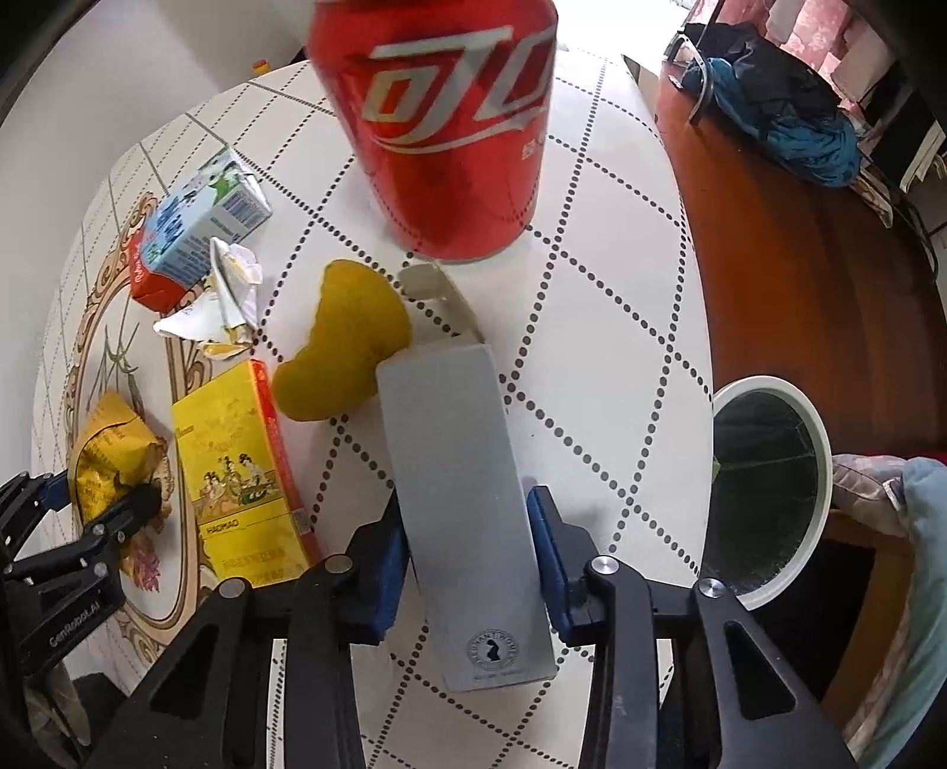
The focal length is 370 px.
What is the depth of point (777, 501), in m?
0.34
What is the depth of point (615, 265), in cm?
13.3
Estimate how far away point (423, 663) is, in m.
0.12
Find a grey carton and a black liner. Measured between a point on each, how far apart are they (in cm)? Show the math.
Grey carton: pixel (468, 497), depth ≈ 9.2 cm
Black liner: pixel (763, 491), depth ≈ 36.6 cm
Offset across the image ≈ 40.9 cm
Depth offset = 36.6 - 9.2 = 27.4 cm
Distance = √(offset across the image² + depth offset²) = √(40.9² + 27.4²) = 49.2 cm
